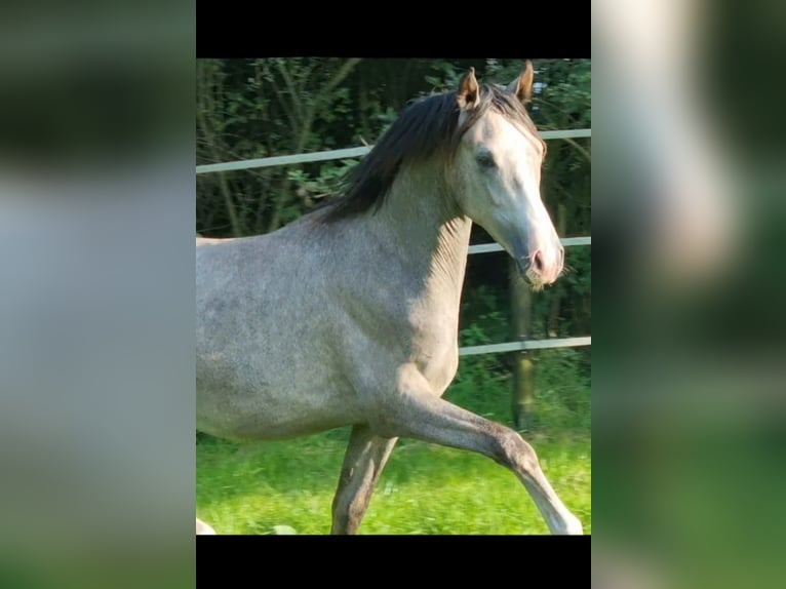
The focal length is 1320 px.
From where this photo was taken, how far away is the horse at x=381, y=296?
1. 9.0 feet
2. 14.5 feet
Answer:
2. 14.5 feet
